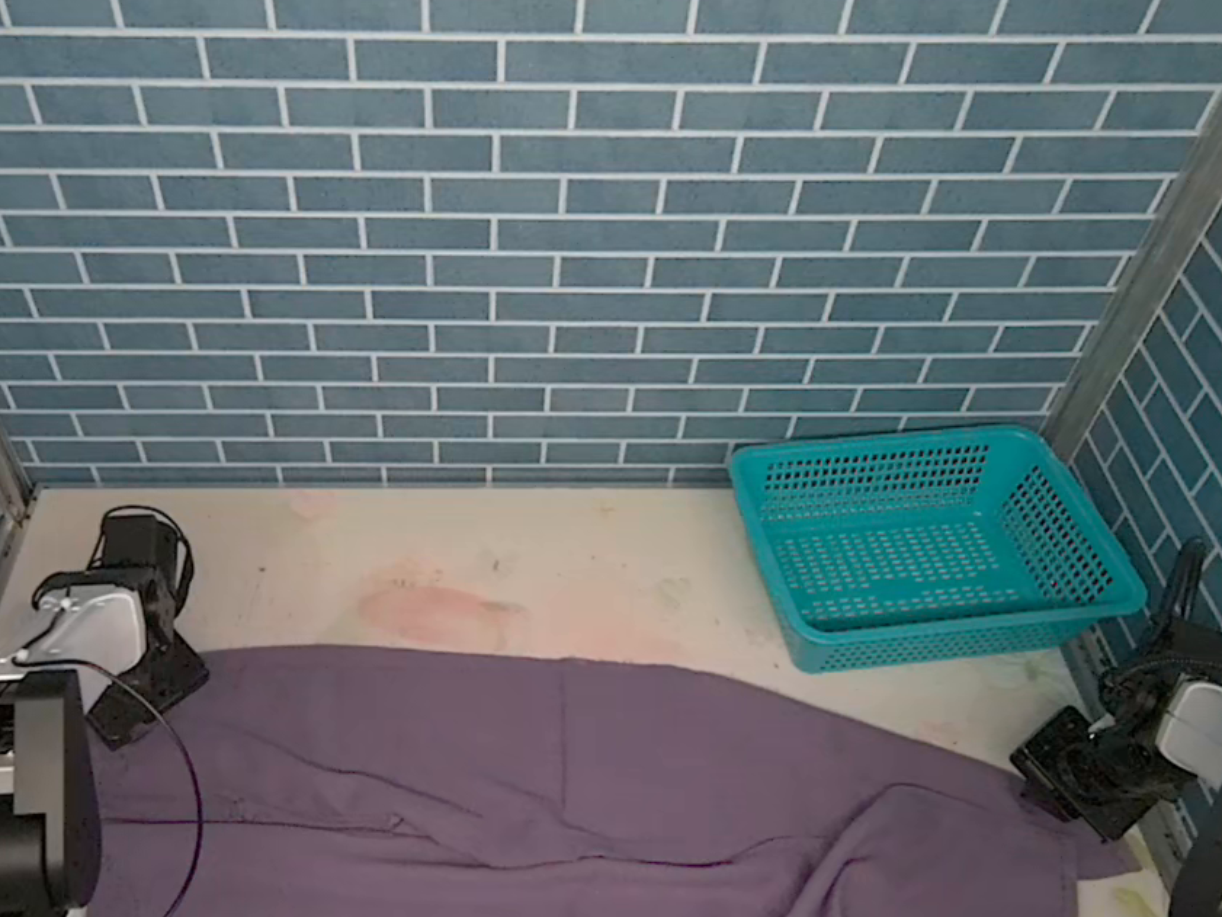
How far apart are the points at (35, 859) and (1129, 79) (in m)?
1.034
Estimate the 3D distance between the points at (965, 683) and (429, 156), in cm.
73.0
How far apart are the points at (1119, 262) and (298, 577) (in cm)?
88.7
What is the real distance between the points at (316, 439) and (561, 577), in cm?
32.4
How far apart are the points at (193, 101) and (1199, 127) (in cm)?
88.2
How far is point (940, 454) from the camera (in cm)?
116.1
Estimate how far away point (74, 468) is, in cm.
124.5
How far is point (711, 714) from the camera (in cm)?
104.7
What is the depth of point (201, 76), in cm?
90.3
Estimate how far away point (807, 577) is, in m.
1.161
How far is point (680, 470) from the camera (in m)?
1.266
